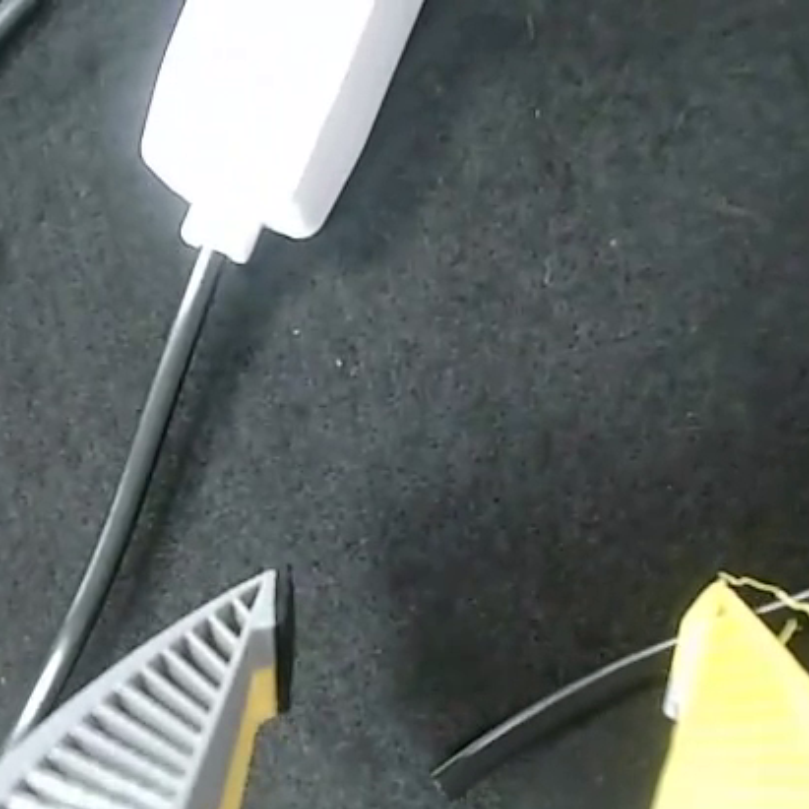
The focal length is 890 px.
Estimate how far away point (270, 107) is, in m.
0.131
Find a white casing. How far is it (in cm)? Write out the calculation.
Position in the image: (268, 93)
Edge pixels: (162, 66), (362, 144)
Span in pixels = √((362 - 162)² + (144 - 66)²) = 215 px
Real span ≈ 3.2 cm
Depth = focal length × real span / span in pixels = 890 × 3.2 / 215 = 13.2 cm
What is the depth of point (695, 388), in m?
0.127
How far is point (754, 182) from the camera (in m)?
0.127
